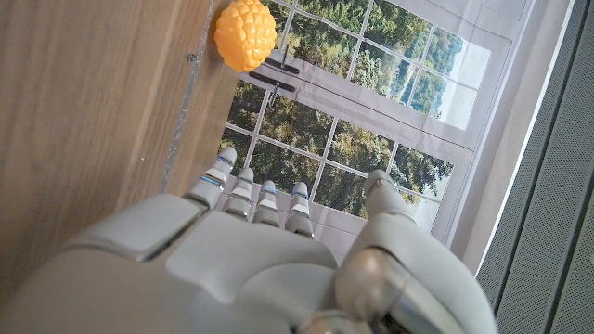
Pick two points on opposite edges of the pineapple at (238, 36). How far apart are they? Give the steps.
Physical size ~ 9.3 cm
Edges: (213, 36), (276, 36)
Apparent size = 276 - 213 = 63 px
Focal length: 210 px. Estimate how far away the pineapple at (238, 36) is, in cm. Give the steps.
Distance = focal length * physical size / apparent size = 210 * 9.3 / 63 = 31.0 cm
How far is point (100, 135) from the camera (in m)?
0.163
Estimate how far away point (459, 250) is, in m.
0.660
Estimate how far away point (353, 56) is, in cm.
57.4
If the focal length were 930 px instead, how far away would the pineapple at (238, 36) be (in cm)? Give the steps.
Distance = focal length * physical size / apparent size = 930 * 9.3 / 63 = 137.3 cm
